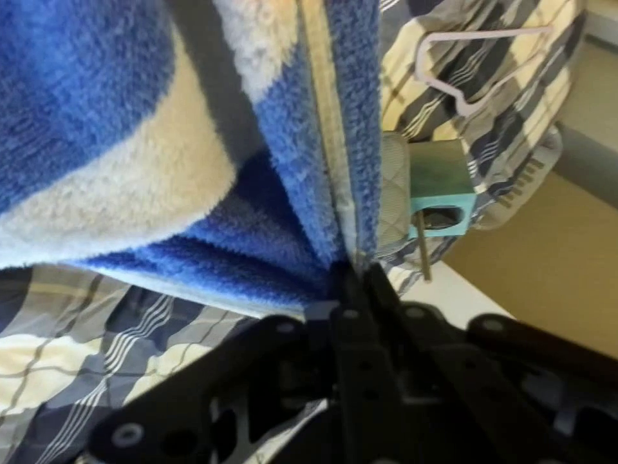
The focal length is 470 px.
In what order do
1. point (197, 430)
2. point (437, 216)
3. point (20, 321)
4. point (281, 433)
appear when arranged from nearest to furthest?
1. point (197, 430)
2. point (281, 433)
3. point (20, 321)
4. point (437, 216)

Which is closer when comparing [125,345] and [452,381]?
[452,381]

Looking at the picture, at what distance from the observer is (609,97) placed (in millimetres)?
837

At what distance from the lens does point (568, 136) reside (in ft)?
3.099

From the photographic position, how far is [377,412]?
84 millimetres

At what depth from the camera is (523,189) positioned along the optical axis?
3.502 feet

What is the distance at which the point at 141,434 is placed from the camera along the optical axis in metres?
0.083

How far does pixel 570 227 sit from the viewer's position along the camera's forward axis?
1.062 m

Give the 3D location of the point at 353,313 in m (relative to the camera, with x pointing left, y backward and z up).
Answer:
(-0.012, -0.128, -0.022)

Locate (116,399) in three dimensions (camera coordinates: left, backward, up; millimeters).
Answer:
(267, -636, -233)

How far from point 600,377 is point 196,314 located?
1.825ft

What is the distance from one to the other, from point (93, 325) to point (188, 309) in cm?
12.5

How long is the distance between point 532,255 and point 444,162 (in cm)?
56.6

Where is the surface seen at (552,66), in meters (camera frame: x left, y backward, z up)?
(-0.369, -0.752, 0.253)

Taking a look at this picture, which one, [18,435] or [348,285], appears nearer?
[348,285]

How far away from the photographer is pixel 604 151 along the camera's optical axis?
0.903 metres

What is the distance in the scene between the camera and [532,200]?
3.646 ft

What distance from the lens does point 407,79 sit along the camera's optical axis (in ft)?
1.846

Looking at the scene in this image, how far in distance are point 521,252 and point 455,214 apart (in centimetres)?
52.3

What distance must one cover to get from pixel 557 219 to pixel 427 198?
0.595 meters

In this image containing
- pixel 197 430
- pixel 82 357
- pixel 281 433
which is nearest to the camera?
pixel 197 430

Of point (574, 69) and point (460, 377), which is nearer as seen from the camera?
point (460, 377)

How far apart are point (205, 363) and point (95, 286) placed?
0.414m
